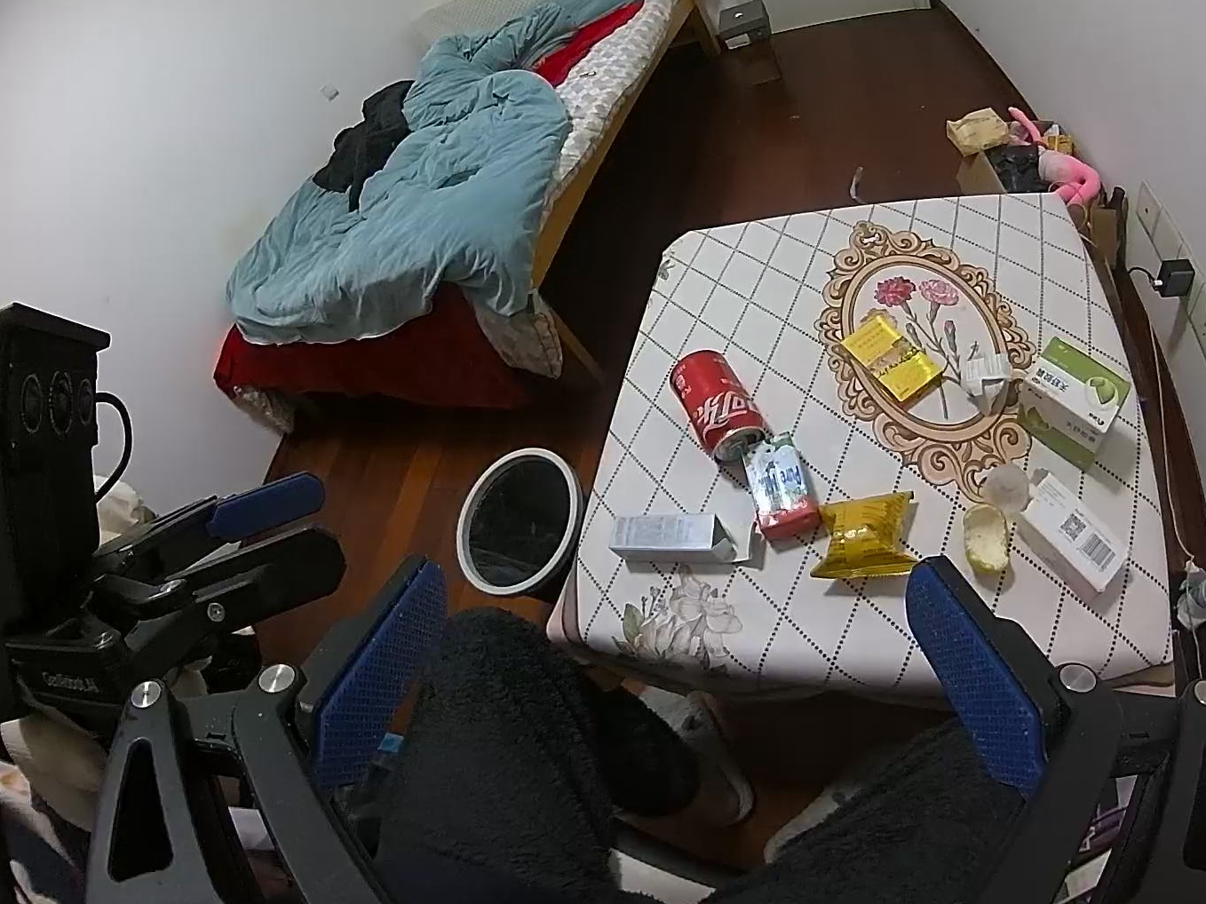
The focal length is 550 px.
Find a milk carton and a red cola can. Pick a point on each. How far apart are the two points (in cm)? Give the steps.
Milk carton: at (777, 487), depth ≈ 46.4 cm
Red cola can: at (717, 404), depth ≈ 50.0 cm
Difference across the image ≈ 8.7 cm
Depth difference = 50.0 − 46.4 = 3.6 cm
Straight-line distance = √(difference across the image² + depth difference²) = √(8.7² + 3.6²) = 9.4 cm
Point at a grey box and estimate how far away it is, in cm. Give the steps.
Pixel: (669, 536)
Edge pixels: (611, 537), (735, 539)
Size in the image = √((735 − 611)² + (539 − 537)²) = 124 px
Actual size ≈ 11.5 cm
Depth = focal length × actual size ÷ size in the image = 550 × 11.5 ÷ 124 = 51.0 cm
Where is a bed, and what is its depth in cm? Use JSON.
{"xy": [450, 190], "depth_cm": 99.1}
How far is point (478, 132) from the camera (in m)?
1.235
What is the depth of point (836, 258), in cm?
63.0
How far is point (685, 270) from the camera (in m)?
0.726
